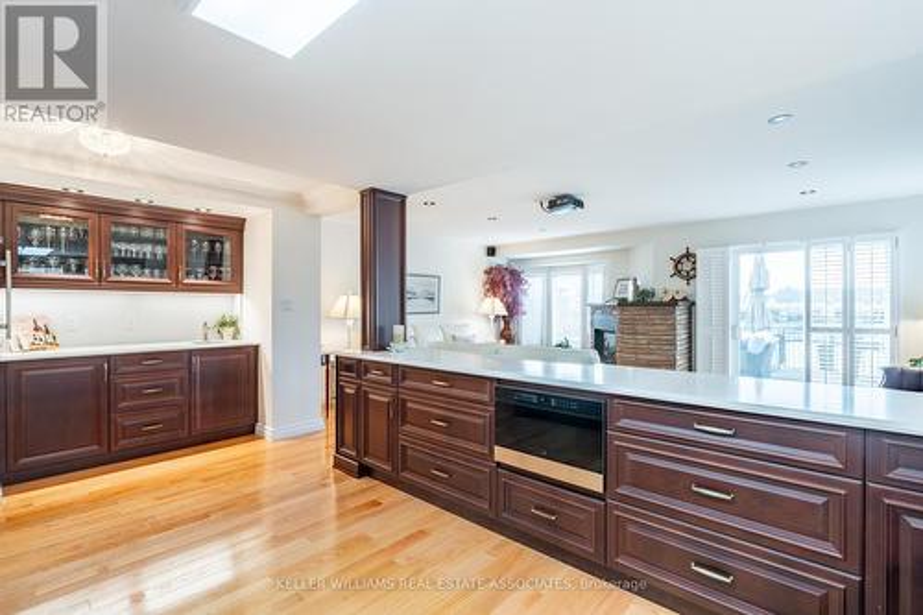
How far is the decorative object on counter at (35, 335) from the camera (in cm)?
341.6
